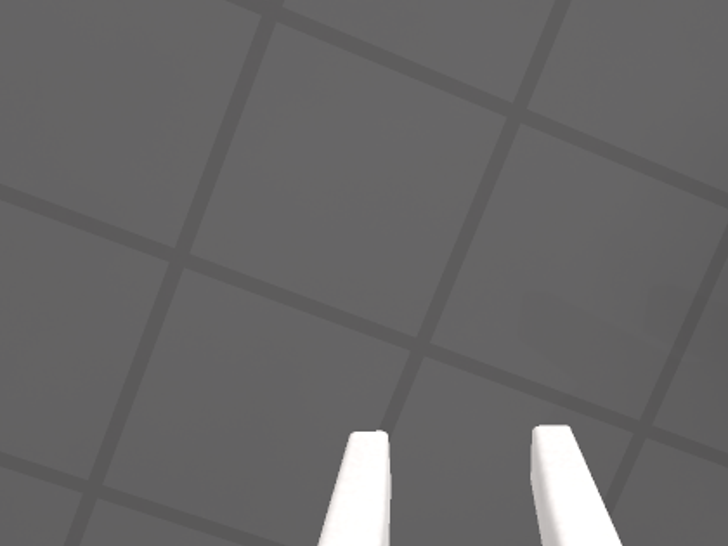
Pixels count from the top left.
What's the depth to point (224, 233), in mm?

Close to 191 millimetres.

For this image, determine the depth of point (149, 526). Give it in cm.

Its depth is about 20.3 centimetres.

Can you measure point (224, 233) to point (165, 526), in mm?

About 66 millimetres apart.

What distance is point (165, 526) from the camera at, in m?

Looks like 0.203 metres.

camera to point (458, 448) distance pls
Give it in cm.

Point (458, 448) sits about 20.1 centimetres away.

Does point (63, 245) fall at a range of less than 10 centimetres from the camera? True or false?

False.

